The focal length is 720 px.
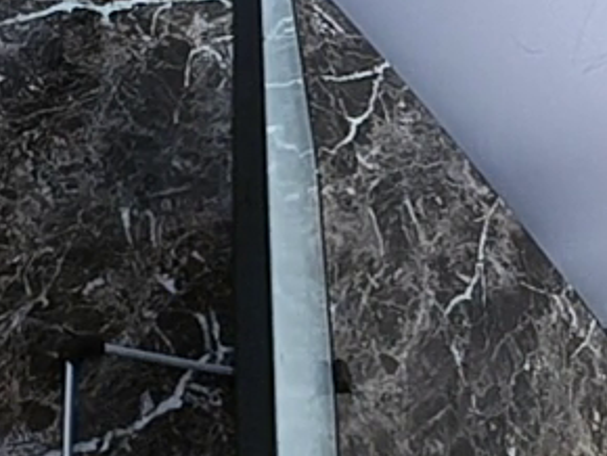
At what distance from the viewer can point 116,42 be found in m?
0.47

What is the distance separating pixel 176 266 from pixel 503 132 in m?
0.47

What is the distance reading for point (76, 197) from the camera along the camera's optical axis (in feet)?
1.27

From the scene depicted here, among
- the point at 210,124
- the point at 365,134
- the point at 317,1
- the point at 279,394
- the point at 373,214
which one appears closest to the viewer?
the point at 279,394

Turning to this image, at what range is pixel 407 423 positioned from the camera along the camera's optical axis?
46.5cm

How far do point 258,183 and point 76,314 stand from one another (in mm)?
263

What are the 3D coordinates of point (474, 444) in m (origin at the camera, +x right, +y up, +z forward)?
(0.124, -0.157, 0.496)

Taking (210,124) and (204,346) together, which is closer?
(204,346)

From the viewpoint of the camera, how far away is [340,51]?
2.129 ft

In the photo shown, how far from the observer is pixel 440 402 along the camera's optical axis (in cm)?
49.5

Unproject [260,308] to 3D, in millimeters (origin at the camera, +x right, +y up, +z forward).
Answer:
(-6, -12, 106)

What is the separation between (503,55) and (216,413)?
51.1 cm

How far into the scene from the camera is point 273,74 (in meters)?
0.15

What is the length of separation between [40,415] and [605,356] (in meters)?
0.57

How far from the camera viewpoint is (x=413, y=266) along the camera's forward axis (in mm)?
553

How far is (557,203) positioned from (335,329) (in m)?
0.41

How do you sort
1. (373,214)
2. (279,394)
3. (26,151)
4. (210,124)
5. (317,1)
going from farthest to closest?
(317,1) → (373,214) → (210,124) → (26,151) → (279,394)

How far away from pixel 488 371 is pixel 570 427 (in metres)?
0.12

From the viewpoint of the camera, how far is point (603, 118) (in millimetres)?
697

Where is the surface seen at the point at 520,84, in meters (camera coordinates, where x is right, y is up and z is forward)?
(0.230, 0.148, 0.726)

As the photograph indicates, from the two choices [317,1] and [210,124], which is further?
[317,1]

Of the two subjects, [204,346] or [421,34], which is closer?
[204,346]

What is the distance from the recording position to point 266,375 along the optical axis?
0.331 ft
